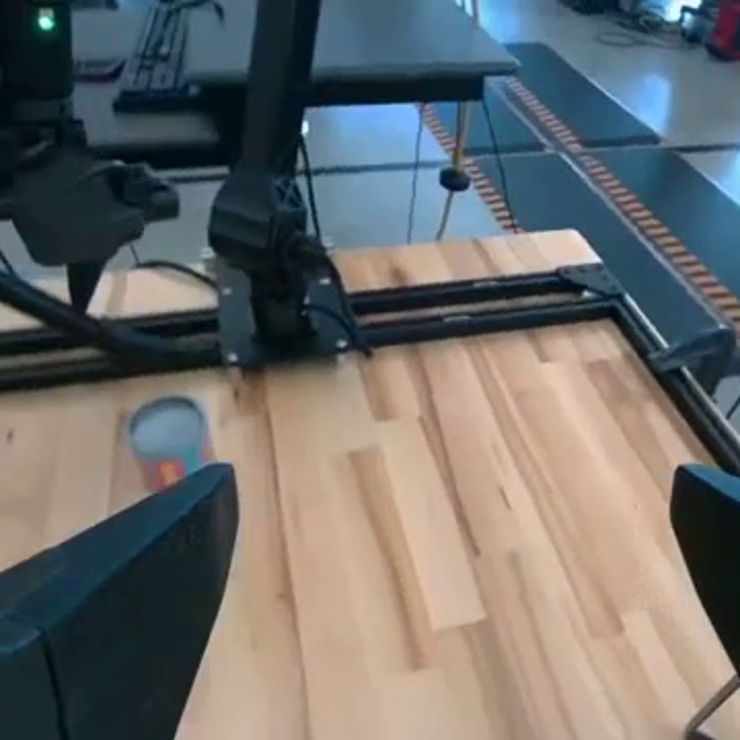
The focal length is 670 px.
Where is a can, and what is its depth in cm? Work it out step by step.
Location: (167, 424)
Edge pixels: (133, 453), (207, 427)
Size in pixels = √((207 − 133)² + (453 − 427)²) = 78 px
Real size ≈ 5.9 cm
Distance from the camera = focal length × real size / size in pixels = 670 × 5.9 / 78 = 50.7 cm
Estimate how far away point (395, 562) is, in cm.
51.9
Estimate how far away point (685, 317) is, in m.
2.128
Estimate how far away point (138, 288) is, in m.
0.744
